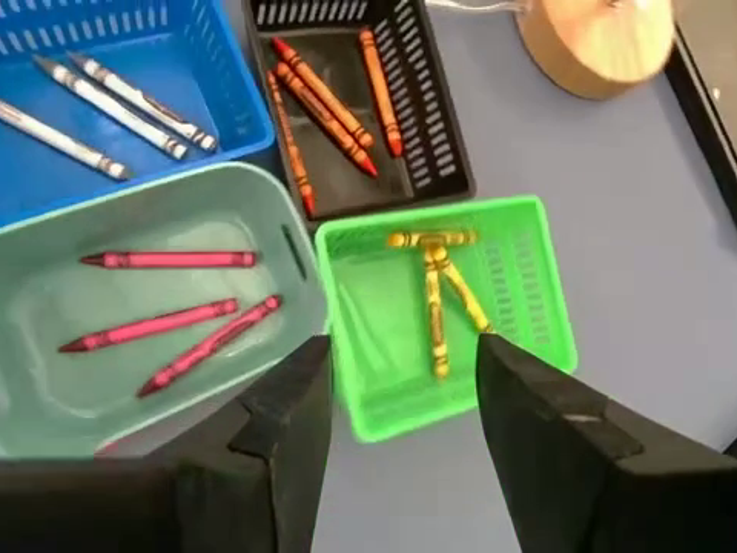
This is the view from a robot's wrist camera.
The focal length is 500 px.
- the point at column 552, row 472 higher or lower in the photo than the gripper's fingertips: Lower.
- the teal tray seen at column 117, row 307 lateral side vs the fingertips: Left.
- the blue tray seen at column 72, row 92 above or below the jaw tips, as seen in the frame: Above.
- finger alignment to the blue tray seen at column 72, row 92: 0.170 m to the left, 0.054 m up.
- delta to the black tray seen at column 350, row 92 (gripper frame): 0.018 m to the left, 0.052 m up, 0.263 m forward.
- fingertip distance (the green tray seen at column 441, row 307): 0.218 m.
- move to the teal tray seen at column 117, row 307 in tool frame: 0.142 m to the left, 0.055 m down, 0.149 m forward.
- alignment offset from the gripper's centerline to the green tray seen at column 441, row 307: 0.041 m to the right, 0.078 m down.
